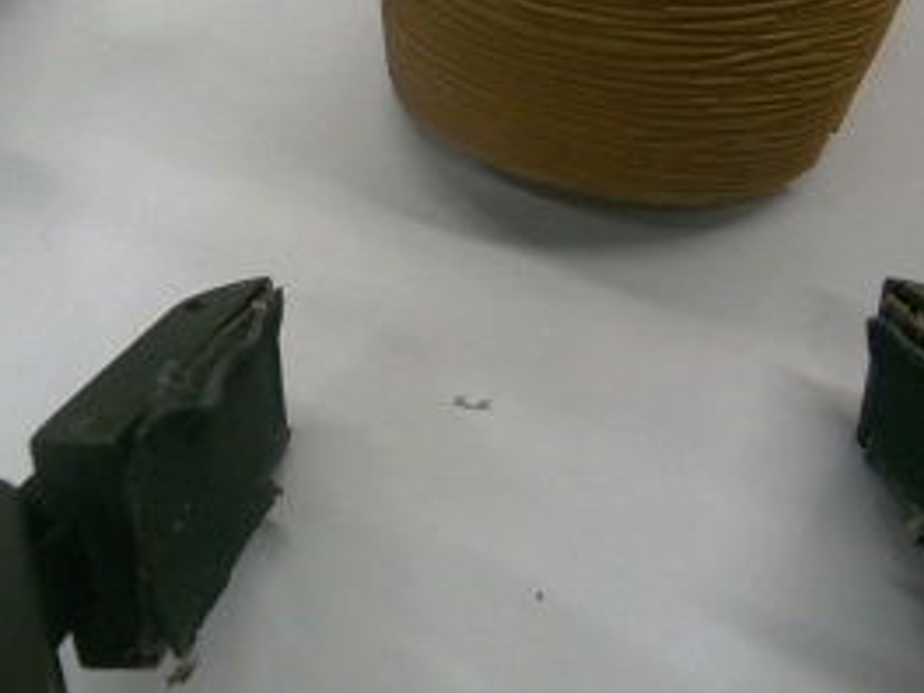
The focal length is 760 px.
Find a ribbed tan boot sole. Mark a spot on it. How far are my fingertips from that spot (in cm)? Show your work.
Where the fingertips would meet: pixel (566, 323), depth ~ 11.2 cm
Ribbed tan boot sole: pixel (638, 8), depth ~ 9.5 cm
Forward = object depth - fingertip depth = 9.5 - 11.2 = -1.7 cm
Right of the fingertips ~ 0.8 cm
Down from the fingertips ~ -4.0 cm
Straight-line distance = sqrt(forward**2 + right**2 + down**2) = sqrt((-1.7)**2 + 0.8**2 + (-4.0)**2) = 4.4 cm
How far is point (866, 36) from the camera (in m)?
0.106
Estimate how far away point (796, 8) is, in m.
0.097
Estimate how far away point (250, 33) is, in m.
0.160
